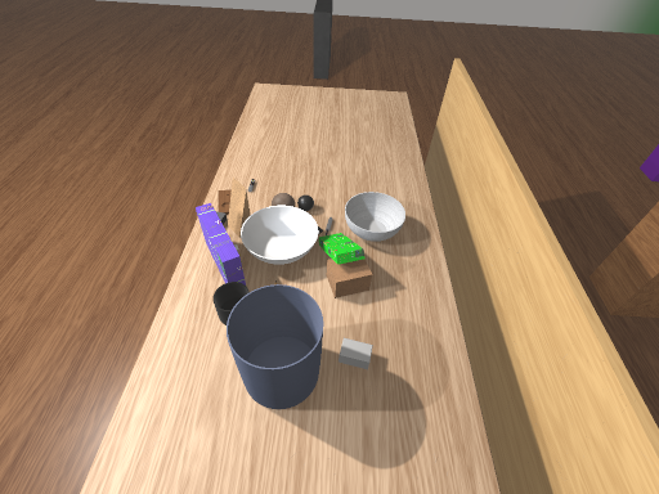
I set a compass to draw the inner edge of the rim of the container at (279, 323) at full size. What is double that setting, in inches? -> 5.1
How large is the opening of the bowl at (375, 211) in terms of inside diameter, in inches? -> 5.2
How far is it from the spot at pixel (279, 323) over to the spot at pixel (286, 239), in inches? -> 9.6
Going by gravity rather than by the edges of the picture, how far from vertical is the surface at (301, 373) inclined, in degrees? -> 1
